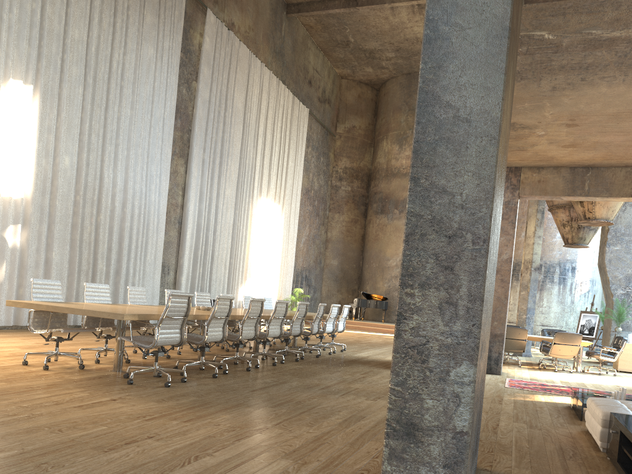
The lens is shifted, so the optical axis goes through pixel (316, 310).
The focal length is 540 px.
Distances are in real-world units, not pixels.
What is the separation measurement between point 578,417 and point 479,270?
435cm

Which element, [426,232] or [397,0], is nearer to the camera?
[426,232]

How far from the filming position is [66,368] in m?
6.37

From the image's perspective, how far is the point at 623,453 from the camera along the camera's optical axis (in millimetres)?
4071

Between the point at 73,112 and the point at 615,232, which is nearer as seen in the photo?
the point at 73,112

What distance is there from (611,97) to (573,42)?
1.59 m

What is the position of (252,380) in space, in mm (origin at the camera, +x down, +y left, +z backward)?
(877, 791, -6781)

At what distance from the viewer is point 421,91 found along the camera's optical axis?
2.90 metres

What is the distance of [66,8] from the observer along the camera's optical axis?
10459 mm

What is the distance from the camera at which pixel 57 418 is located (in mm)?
4128

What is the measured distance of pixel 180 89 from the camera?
46.5 feet

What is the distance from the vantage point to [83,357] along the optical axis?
24.4 ft

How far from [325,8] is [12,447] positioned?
767 inches

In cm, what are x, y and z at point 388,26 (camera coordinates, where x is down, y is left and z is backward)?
(-1068, -273, -2038)

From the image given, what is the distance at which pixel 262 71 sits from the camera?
17.9 metres

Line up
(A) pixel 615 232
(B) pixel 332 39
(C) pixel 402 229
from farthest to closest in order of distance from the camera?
(C) pixel 402 229, (B) pixel 332 39, (A) pixel 615 232

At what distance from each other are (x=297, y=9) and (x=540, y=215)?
1136 centimetres

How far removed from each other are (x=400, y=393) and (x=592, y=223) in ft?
42.7

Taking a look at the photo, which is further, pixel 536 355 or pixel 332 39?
pixel 332 39

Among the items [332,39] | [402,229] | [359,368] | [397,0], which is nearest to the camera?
[359,368]

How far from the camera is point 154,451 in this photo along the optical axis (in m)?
3.53

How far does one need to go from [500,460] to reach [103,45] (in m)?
11.5

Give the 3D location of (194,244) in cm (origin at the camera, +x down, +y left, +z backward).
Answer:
(-184, 338, -1505)
